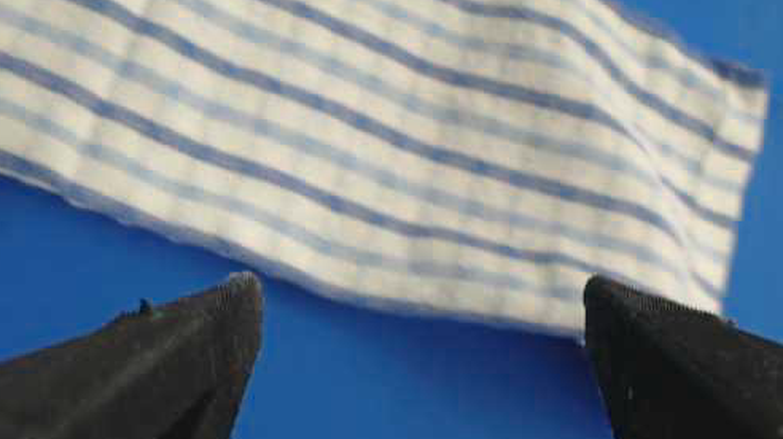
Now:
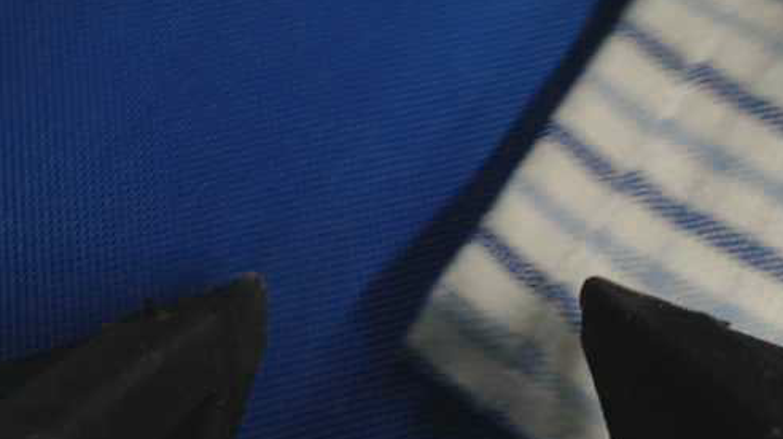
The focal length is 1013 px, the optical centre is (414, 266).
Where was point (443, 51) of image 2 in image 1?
out of view
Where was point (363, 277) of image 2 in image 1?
out of view
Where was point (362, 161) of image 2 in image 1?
out of view
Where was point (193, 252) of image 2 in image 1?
out of view
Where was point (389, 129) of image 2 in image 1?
out of view
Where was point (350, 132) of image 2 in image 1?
out of view
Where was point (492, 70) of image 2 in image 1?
out of view
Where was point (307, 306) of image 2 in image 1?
out of view
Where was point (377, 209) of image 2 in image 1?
out of view
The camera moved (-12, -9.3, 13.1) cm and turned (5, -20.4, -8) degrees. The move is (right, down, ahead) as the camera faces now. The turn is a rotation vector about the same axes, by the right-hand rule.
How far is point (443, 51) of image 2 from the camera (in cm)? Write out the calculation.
Same point in image 1: out of view, so can't triangulate
Depth ≈ 20.1 cm
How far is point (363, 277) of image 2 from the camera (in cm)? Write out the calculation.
Same point in image 1: out of view, so can't triangulate
Depth ≈ 18.4 cm
